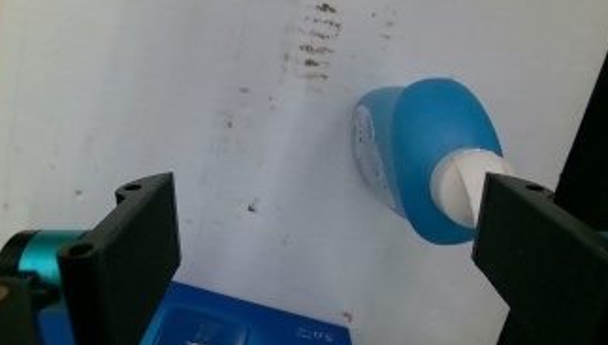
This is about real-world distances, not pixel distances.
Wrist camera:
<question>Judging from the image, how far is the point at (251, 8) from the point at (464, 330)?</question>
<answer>34.8 centimetres</answer>
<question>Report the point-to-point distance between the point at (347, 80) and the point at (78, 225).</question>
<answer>27.3 centimetres</answer>
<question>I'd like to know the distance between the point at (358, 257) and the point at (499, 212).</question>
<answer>28.3 centimetres</answer>
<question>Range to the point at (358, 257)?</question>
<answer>37.2 centimetres</answer>
